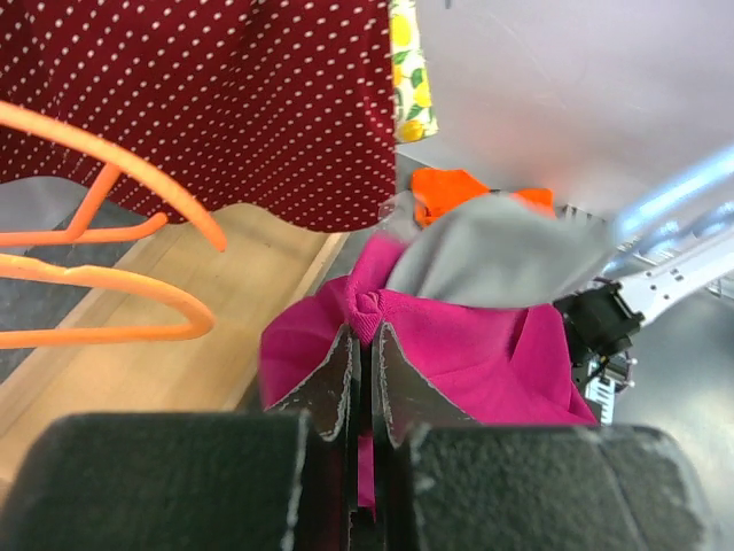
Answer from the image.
Question: Which of pixel (44,157) and pixel (118,85) is the camera farther from?
Answer: Pixel (44,157)

Question: Which of pixel (482,486) and pixel (435,57) is the camera farther from?
Answer: Pixel (435,57)

Question: Which of pixel (665,299) and pixel (645,357) is the camera farther from?
Answer: Pixel (645,357)

Question: From where this photo was taken, how far away is pixel (537,139)? No need to be exact.
Answer: About 31 inches

